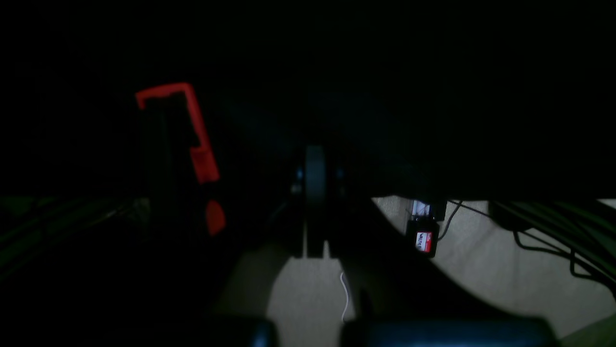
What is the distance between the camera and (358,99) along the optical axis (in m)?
0.145

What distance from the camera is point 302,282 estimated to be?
1.078m

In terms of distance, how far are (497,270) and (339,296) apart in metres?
0.634

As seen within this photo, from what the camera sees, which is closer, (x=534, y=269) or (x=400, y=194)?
(x=400, y=194)

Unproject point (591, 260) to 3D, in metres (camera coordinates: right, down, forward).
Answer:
(0.345, 0.104, 0.317)

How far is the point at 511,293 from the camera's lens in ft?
3.458

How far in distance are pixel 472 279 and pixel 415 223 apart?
1.306 ft

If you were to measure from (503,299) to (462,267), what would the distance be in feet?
0.795

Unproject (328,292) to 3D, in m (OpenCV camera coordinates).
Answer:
(0.066, 0.484, 1.087)

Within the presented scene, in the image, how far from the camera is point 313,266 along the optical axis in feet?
3.461

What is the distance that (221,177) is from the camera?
0.157 metres

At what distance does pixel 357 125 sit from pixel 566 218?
37.4 cm

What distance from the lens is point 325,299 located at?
109.6 centimetres

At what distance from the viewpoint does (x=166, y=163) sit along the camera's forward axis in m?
0.121

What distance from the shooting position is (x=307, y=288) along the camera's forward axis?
108.5 centimetres

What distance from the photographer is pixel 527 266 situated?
101.4 cm

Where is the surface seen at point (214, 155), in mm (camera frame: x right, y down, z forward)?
(-58, -12, 154)

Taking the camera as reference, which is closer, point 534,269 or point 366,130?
point 366,130

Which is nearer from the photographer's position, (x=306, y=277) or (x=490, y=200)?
(x=490, y=200)

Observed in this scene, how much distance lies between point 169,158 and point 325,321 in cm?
119.4

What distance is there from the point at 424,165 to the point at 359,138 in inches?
1.65
